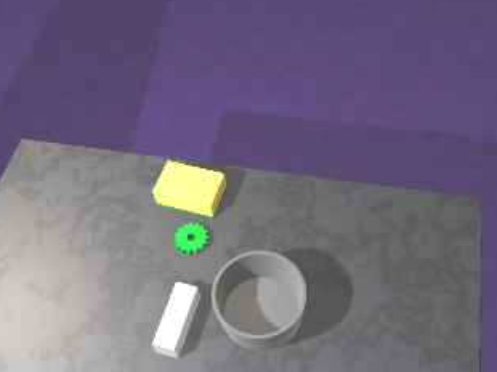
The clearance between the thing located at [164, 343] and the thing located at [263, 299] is 3.1 centimeters.
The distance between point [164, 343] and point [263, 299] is 15.6 centimeters.
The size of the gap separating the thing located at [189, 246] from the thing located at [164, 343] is 5.9 centimeters.
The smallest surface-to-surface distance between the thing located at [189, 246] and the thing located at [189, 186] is 1.9 centimeters.
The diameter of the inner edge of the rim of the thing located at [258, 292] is 11.9 centimeters.
